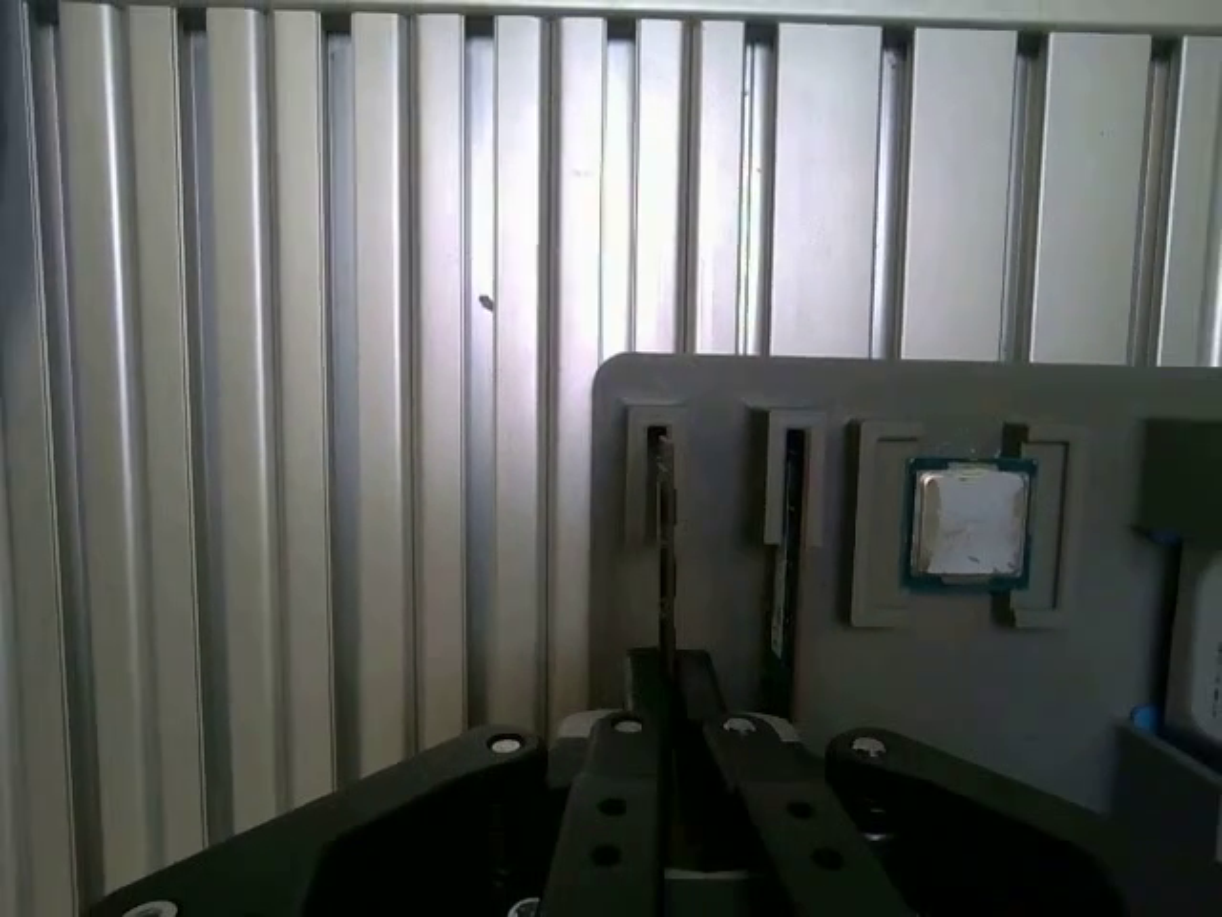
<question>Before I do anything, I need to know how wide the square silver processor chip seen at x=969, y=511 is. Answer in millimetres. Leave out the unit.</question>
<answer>32</answer>
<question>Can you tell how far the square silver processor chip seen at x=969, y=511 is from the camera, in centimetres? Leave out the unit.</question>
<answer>20.5</answer>
